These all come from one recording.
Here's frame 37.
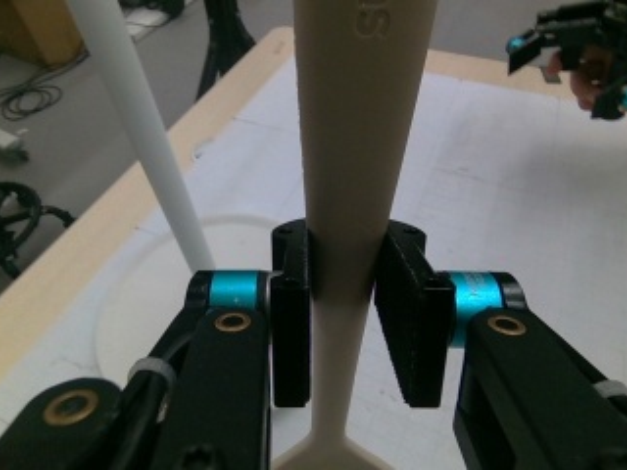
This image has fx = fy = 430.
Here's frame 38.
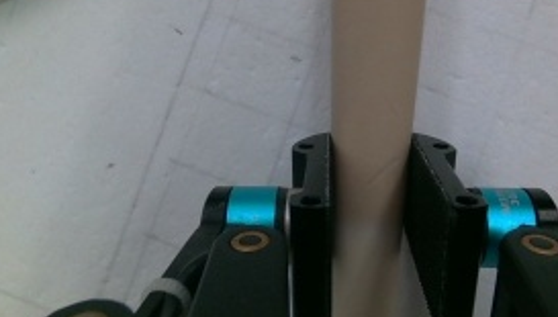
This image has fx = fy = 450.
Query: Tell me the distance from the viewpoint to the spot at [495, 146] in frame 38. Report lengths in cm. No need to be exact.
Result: 10 centimeters
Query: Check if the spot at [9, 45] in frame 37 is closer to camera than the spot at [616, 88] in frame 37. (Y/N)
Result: N
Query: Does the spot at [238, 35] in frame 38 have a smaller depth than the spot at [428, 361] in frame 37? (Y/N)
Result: N
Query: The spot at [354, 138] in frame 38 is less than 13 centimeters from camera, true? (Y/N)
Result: Y
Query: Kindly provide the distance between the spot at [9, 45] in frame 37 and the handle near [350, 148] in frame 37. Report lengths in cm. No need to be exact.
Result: 257 centimeters
